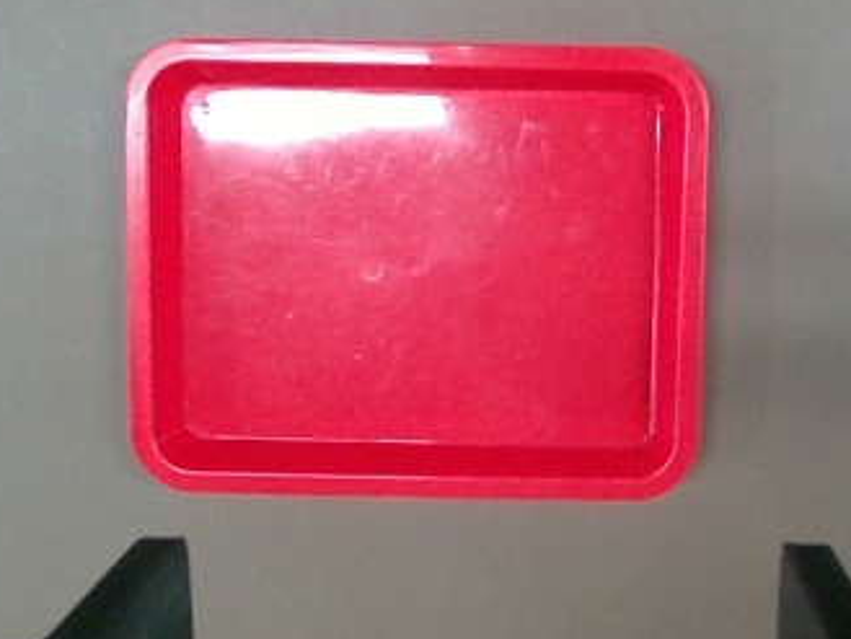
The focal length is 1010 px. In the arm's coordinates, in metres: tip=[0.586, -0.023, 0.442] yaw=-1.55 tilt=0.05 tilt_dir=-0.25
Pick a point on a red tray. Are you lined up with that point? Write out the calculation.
Red tray: at (417, 259)
Going straight down, the gripper lands at: (523, 301)
Offset right in the image ~ -0.063 m
Offset up in the image ~ 0.027 m
Image right, in the arm's axes = (cos(yaw), sin(yaw)) = (cos(-1.55), sin(-1.55)) = (0.021, -1.000)
Image up, in the arm's axes = (-sin(yaw), cos(yaw)) = (1.000, 0.021)
Move = offset right * image right + offset up * image up = -0.063 * (0.021, -1.000) + 0.027 * (1.000, 0.021) = (0.026, 0.064) m
New position = tip + move = (0.586, -0.023) + (0.026, 0.064) = (0.612, 0.041) m
Distance to move = sqrt(0.026**2 + 0.064**2) = 0.069 m
Lined up (within 0.02 m)? 0.069 >= 0.02, so no
